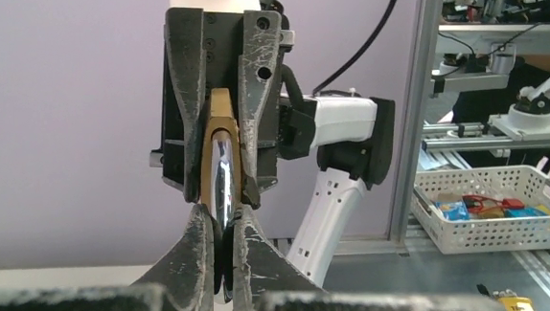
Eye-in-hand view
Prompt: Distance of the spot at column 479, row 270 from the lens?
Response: 796 mm.

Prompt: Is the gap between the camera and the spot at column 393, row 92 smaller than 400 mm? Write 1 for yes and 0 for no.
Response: 0

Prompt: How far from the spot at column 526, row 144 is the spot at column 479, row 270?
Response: 555 mm.

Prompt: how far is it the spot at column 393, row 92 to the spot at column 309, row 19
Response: 199 mm.

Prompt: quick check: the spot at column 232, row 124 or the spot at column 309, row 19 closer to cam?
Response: The spot at column 232, row 124.

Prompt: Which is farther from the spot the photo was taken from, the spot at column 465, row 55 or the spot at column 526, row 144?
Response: The spot at column 526, row 144.

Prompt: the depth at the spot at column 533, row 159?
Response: 1309 mm.

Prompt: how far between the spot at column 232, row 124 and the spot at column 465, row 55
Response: 815 mm.

